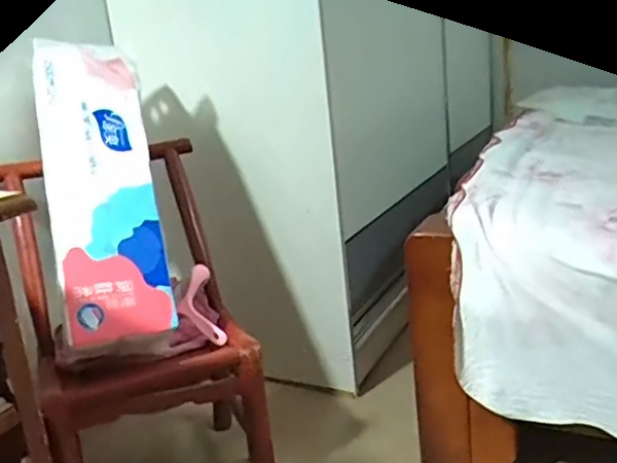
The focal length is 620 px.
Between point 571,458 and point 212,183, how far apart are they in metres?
0.919

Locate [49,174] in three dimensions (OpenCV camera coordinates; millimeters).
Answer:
(-449, -99, 1077)

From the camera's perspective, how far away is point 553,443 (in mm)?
1093

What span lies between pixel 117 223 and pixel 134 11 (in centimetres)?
59.2

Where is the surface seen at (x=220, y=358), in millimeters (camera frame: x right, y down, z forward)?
(-154, 223, 1090)

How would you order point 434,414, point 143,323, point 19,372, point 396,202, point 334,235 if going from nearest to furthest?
point 19,372, point 143,323, point 434,414, point 334,235, point 396,202

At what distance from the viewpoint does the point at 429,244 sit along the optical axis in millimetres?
1032

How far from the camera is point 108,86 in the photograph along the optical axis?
111.5 centimetres

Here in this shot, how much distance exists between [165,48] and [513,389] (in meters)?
1.016

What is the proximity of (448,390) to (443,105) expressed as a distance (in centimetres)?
97.0

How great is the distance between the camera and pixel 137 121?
3.633 feet

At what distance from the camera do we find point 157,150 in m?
1.263

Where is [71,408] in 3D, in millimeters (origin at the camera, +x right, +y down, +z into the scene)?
(-378, 283, 989)

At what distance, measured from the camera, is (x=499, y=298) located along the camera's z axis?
39.62 inches

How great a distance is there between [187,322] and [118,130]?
36.9 cm

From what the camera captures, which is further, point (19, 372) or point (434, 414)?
point (434, 414)

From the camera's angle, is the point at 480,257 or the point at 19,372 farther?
the point at 480,257

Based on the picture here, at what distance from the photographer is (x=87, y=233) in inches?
41.16

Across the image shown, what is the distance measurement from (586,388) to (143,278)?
2.428 feet

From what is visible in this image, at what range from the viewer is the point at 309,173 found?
4.167 feet

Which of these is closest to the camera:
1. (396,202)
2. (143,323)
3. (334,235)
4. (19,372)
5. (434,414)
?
(19,372)

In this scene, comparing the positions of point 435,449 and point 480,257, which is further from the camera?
point 435,449

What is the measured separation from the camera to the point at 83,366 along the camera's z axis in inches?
42.53
